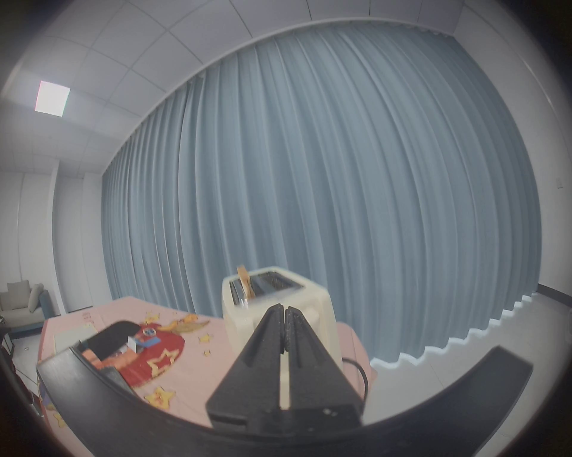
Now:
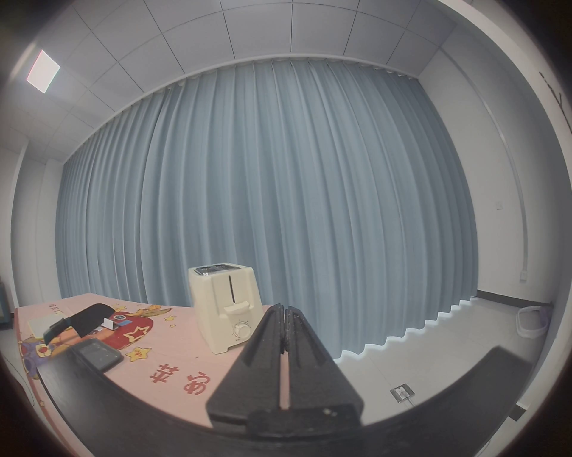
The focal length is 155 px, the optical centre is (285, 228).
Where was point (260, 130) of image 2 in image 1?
[297, 103]
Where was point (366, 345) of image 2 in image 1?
[427, 348]
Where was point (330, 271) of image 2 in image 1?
[396, 263]
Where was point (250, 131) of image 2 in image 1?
[285, 106]
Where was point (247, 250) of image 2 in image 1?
[297, 242]
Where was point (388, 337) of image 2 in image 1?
[450, 339]
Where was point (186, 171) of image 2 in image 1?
[220, 161]
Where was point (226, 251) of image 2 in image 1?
[272, 244]
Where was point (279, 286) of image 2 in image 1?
[335, 283]
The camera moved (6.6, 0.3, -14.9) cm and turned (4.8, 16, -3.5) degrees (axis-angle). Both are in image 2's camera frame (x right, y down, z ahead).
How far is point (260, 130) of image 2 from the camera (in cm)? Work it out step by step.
Match in image 1: (297, 103)
Lens distortion: too large to triangulate
Depth by eye ≈ 103.8 cm
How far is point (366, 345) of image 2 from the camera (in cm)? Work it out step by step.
Match in image 1: (427, 348)
Lens distortion: too large to triangulate
Depth by eye ≈ 96.4 cm
